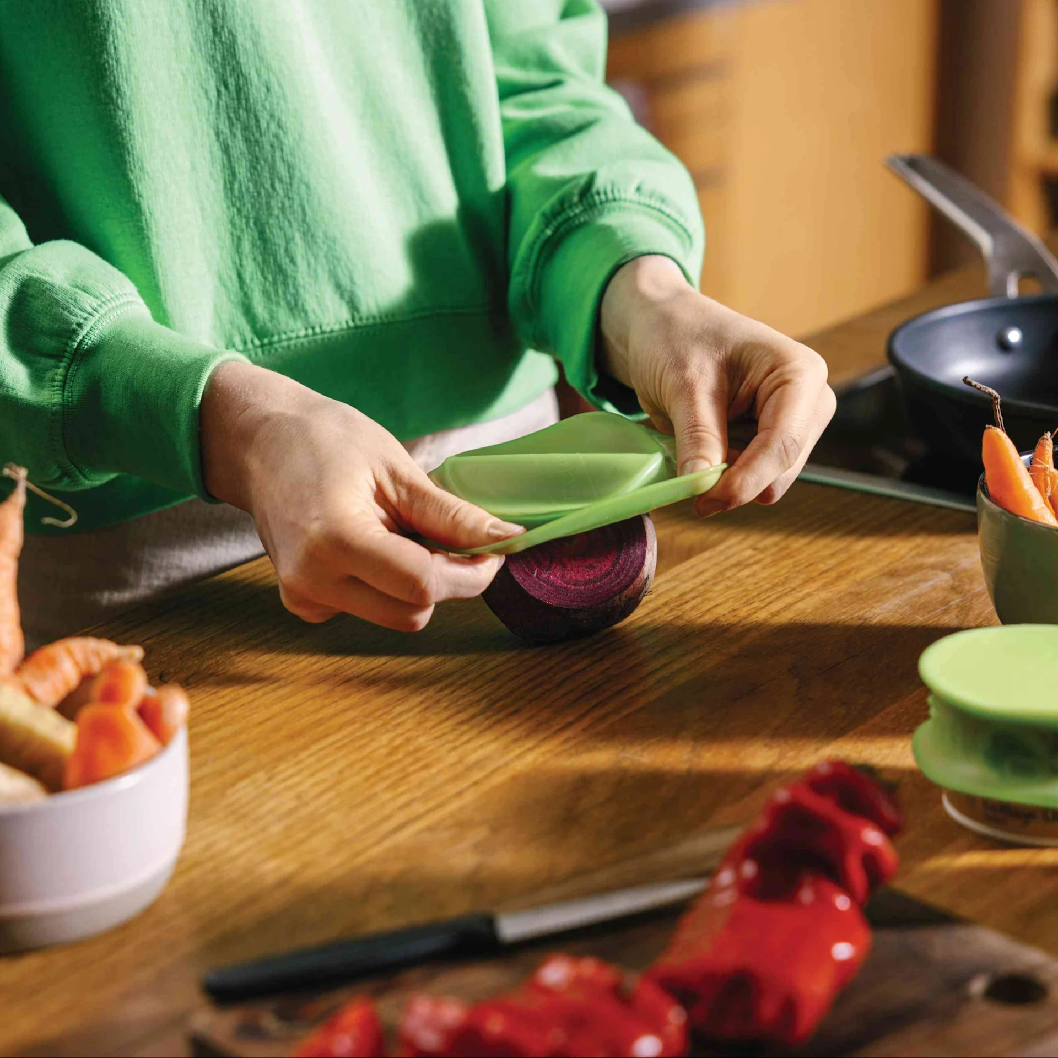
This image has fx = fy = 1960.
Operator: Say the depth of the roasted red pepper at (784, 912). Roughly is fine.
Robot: about 752 mm
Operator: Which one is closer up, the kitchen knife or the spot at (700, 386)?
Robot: the kitchen knife
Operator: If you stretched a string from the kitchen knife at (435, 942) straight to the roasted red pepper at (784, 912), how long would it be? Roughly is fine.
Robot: about 138 mm
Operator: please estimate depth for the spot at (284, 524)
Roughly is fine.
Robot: about 957 mm
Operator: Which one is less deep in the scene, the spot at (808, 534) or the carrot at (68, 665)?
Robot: the carrot at (68, 665)
